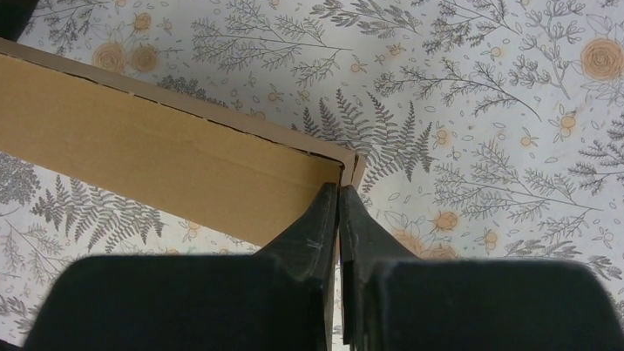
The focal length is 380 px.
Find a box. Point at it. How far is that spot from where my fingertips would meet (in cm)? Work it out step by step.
Where the fingertips would meet: pixel (338, 192), depth ≈ 14.9 cm
Box: pixel (227, 170), depth ≈ 19.4 cm
Ahead = object depth - fingertip depth = 19.4 - 14.9 = 4.5 cm
Right of the fingertips ≈ -5.7 cm
Down from the fingertips ≈ -0.6 cm
Straight-line distance = √(ahead² + right² + down²) = √(4.5² + (-5.7)² + (-0.6)²) = 7.3 cm
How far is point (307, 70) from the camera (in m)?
0.38
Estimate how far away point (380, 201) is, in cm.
37.1
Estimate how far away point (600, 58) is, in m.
0.35
